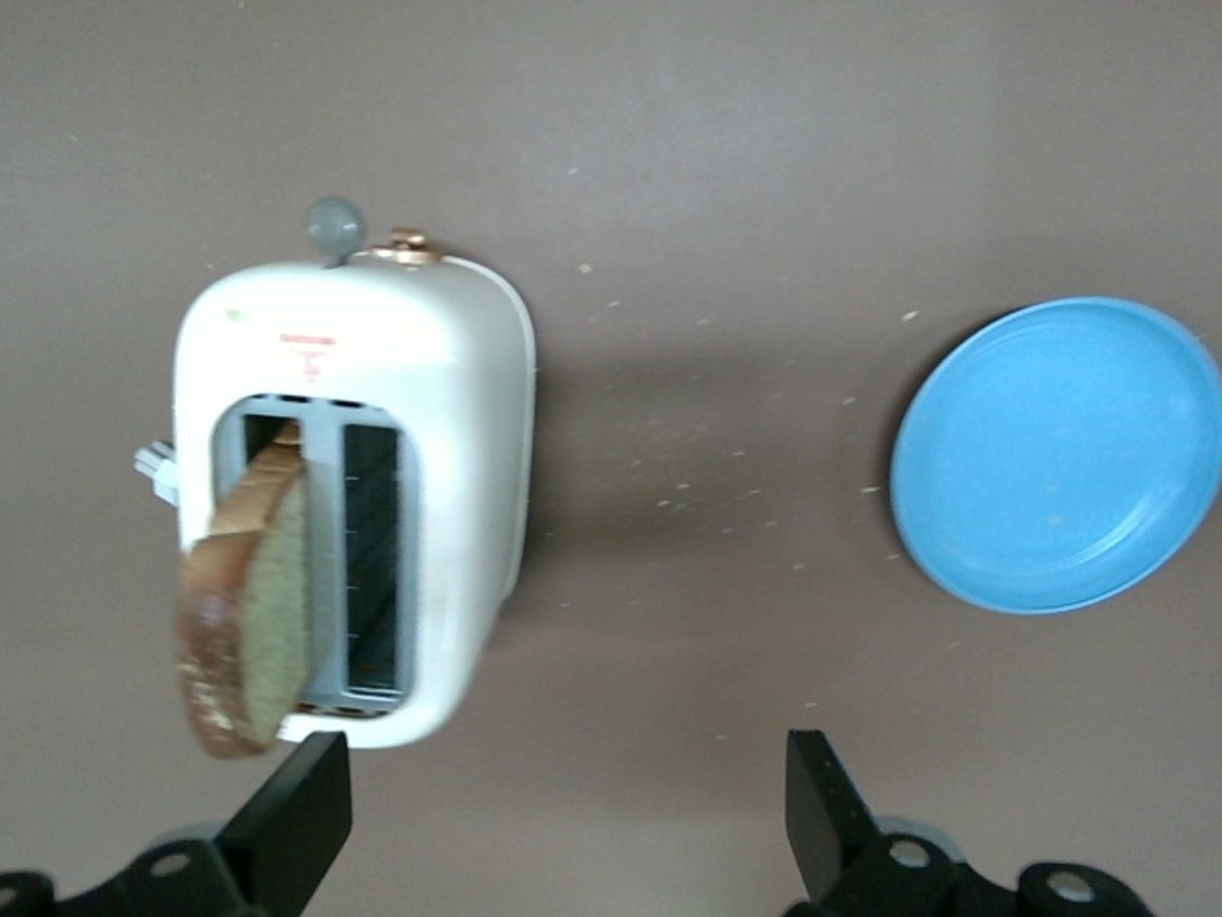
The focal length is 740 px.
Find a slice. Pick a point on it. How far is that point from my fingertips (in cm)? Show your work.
Where the fingertips would meet: pixel (571, 746), depth ≈ 16.4 cm
Slice: pixel (243, 591), depth ≈ 25.8 cm
Forward = object depth − fingertip depth = 25.8 − 16.4 = 9.4 cm
Right of the fingertips ≈ -12.1 cm
Down from the fingertips ≈ -1.9 cm
Straight-line distance = √(forward² + right² + down²) = √(9.4² + (-12.1)² + (-1.9)²) = 15.4 cm
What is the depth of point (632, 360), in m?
0.46
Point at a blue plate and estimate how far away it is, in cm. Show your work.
Pixel: (1058, 457)
Opposite edges: (1056, 302), (1056, 610)
Span in the image = 610 − 302 = 308 px
True span ≈ 19.8 cm
Depth = focal length × true span / span in the image = 740 × 19.8 / 308 = 47.6 cm
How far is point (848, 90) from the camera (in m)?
0.41
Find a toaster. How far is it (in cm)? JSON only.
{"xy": [392, 348], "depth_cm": 29.4}
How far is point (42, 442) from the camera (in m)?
0.48
